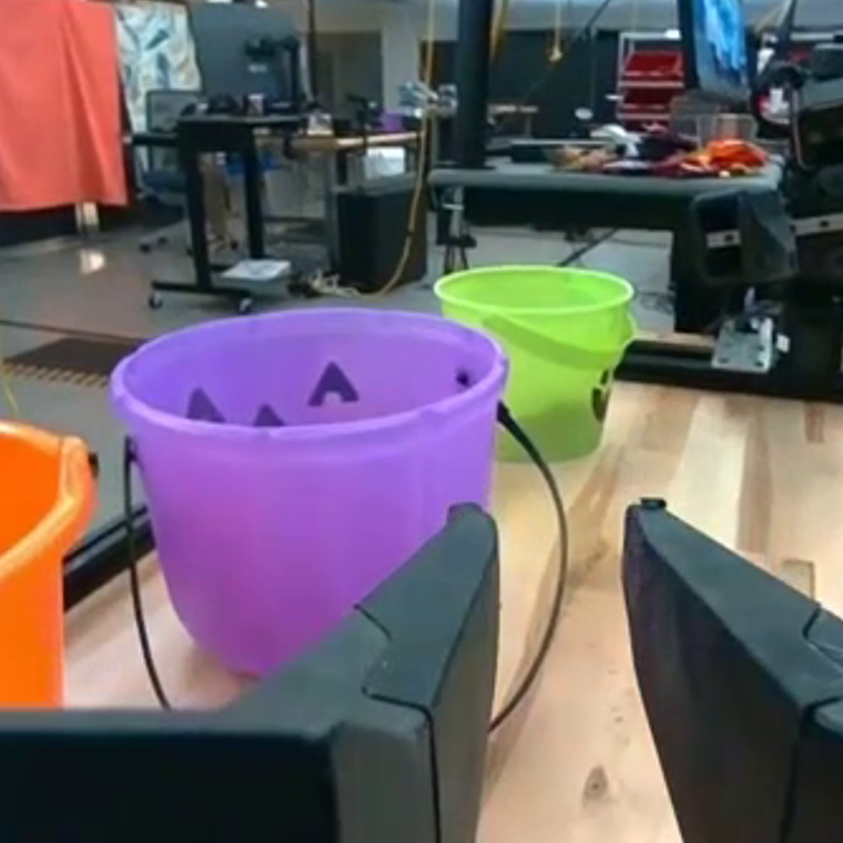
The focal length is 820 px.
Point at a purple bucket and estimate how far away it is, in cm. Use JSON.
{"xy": [306, 490], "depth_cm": 29.4}
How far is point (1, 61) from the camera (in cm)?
530.4
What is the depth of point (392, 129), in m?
4.47
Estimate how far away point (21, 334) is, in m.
3.93
